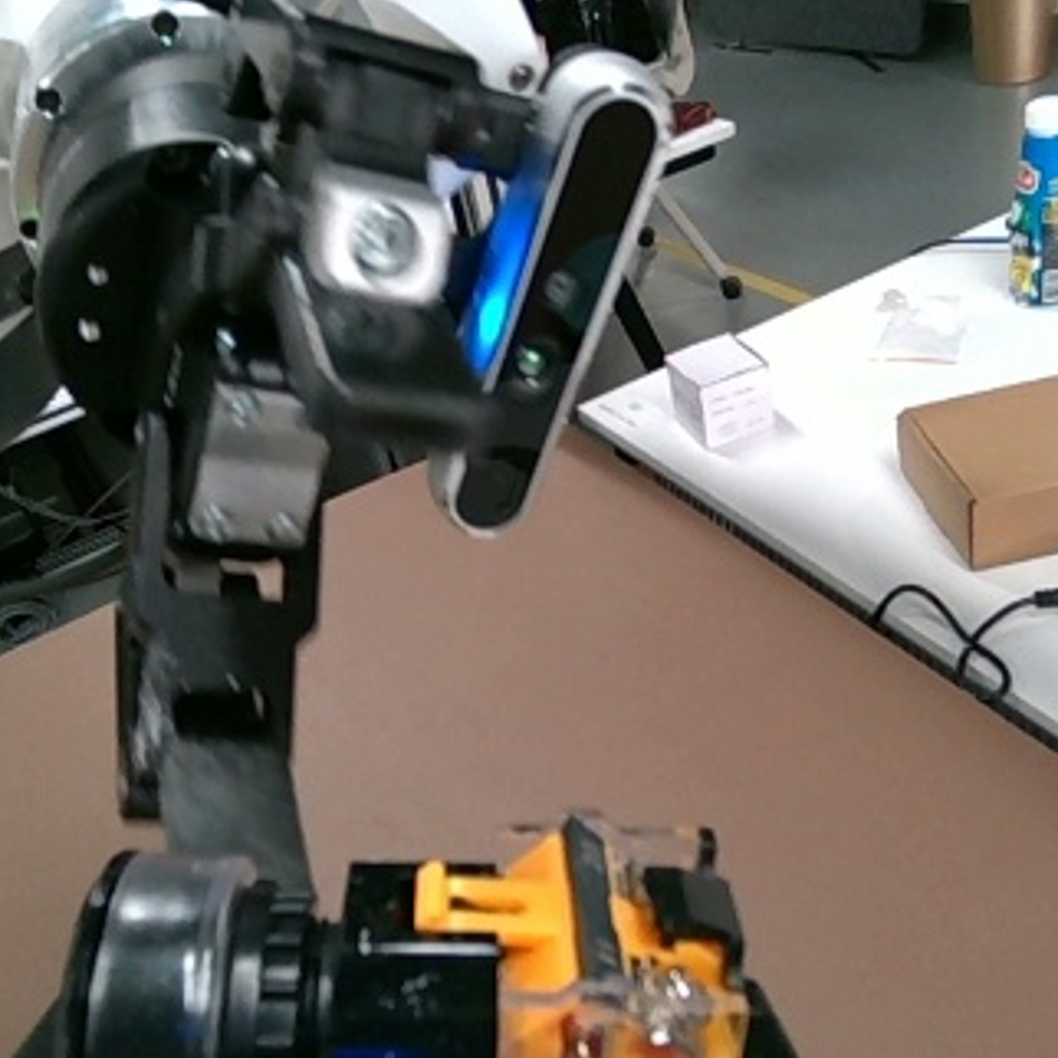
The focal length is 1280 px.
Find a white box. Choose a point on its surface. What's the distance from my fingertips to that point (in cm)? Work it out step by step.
Where the fingertips would meet: pixel (430, 1033), depth ≈ 16.4 cm
White box: pixel (714, 376), depth ≈ 126.7 cm
Ahead = object depth - fingertip depth = 126.7 - 16.4 = 110.3 cm
Right of the fingertips ≈ 21.0 cm
Down from the fingertips ≈ -25.3 cm
Total distance = √(ahead² + right² + down²) = √(110.3² + 21.0² + (-25.3)²) = 115.1 cm
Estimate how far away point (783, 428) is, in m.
1.28
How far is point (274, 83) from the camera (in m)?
0.22
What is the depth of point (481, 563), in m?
1.20
